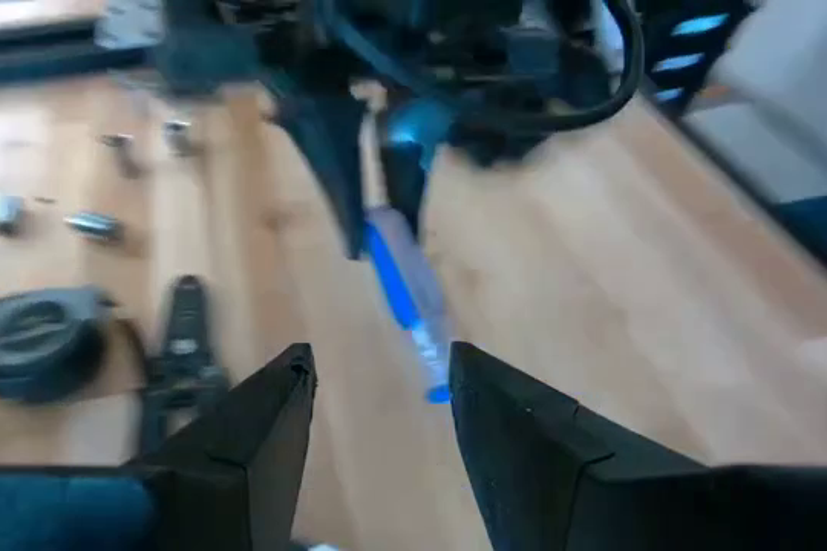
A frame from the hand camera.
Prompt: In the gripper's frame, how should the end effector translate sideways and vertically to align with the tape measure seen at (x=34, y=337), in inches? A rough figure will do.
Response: 6 inches left; 2 inches down

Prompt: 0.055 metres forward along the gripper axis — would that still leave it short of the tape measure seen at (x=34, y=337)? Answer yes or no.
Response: Yes

